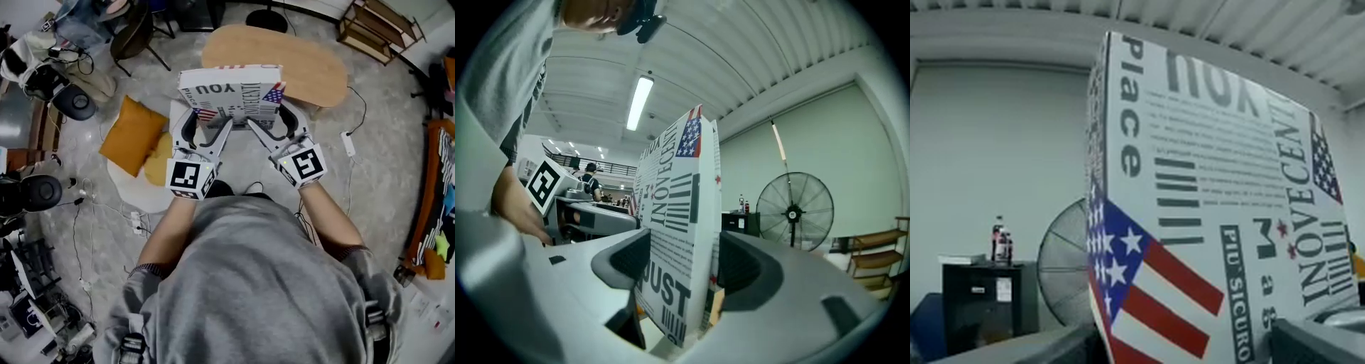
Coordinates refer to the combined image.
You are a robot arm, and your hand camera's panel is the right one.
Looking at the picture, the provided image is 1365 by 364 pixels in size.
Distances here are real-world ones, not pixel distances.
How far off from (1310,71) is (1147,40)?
5.288ft

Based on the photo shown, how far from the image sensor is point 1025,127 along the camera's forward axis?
6.037 feet

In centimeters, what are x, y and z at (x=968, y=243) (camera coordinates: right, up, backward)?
(-117.5, -39.4, -161.5)

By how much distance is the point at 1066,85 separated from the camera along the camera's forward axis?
1.95 m

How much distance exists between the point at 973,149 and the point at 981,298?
3.853 ft

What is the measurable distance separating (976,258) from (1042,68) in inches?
58.34

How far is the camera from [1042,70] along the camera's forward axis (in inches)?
76.48

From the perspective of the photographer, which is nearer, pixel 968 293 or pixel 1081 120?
pixel 968 293

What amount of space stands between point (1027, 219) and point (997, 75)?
1.15 metres

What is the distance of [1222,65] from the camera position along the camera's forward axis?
1972mm

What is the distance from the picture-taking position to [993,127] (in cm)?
179.8

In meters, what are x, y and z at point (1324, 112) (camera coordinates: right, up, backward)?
(1.946, 0.782, -2.200)

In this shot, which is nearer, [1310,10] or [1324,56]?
[1310,10]

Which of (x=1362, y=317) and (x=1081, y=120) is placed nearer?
(x=1362, y=317)

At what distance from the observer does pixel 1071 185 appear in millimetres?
1817

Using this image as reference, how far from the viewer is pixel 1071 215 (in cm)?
128.6

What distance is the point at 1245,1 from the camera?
4.874 ft
